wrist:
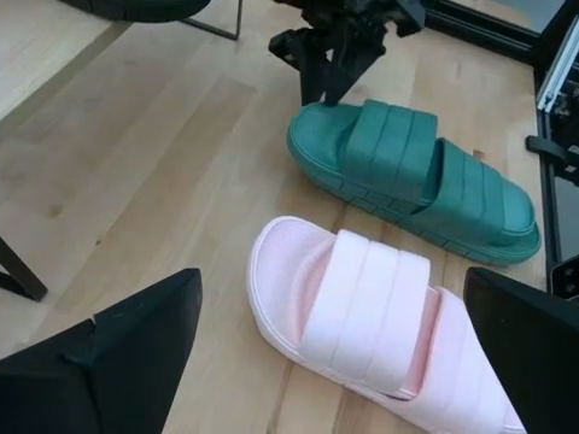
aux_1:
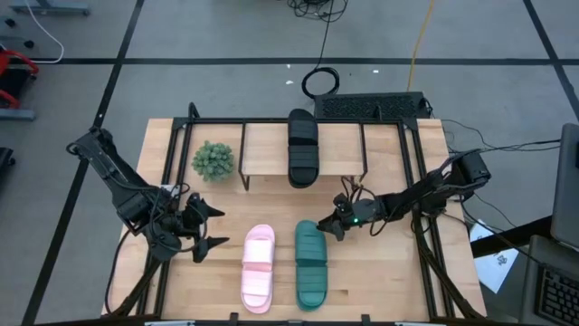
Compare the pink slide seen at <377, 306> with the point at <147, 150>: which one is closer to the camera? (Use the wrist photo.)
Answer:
The pink slide seen at <377, 306>.
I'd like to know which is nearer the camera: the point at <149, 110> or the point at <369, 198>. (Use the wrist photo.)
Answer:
The point at <369, 198>.
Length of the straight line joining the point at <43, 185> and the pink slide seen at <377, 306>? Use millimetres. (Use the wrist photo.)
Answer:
318 mm.
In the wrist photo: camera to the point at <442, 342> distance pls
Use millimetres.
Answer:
276 mm.
